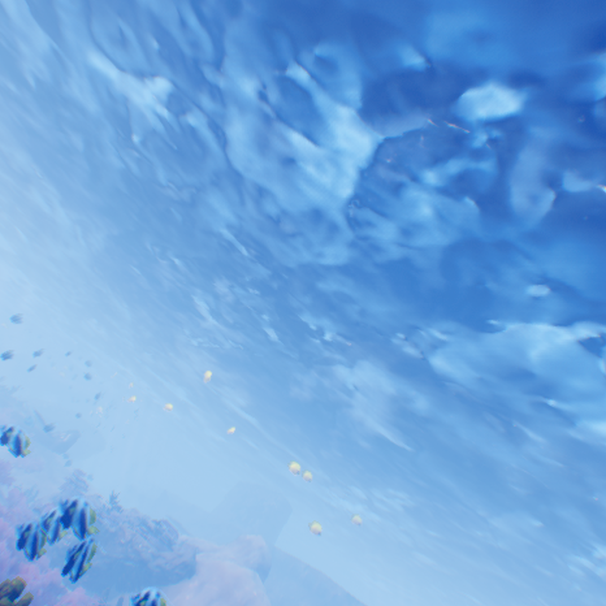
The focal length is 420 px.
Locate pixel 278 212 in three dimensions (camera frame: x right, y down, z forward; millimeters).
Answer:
(-864, -3108, 14123)

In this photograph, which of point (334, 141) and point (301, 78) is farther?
point (334, 141)

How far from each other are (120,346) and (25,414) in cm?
1402

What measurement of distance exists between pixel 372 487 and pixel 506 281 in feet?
74.3

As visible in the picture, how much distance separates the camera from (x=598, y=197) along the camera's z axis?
345 inches

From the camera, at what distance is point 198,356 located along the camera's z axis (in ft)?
98.9

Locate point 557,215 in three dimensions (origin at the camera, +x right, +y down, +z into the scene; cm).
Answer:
(552, -194, 944)

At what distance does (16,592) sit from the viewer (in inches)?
186

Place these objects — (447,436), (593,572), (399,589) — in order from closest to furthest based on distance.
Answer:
(447,436) < (593,572) < (399,589)

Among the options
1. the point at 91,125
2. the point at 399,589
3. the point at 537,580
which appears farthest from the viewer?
the point at 399,589

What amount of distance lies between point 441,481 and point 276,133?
779 inches

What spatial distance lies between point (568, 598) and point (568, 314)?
22.8 m

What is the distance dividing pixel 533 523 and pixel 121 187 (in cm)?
2479

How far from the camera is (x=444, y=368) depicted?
15575 mm

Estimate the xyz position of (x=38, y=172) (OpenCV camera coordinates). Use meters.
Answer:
(-14.84, -7.33, 22.17)

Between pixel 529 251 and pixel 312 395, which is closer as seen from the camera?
pixel 529 251

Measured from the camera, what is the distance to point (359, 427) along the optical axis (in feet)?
77.1

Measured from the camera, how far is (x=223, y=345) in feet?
84.6

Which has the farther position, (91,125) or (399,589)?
(399,589)

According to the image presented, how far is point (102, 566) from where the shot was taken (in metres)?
15.9

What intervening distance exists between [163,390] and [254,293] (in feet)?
103

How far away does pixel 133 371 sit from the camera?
154 ft

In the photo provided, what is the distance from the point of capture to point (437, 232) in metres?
11.4
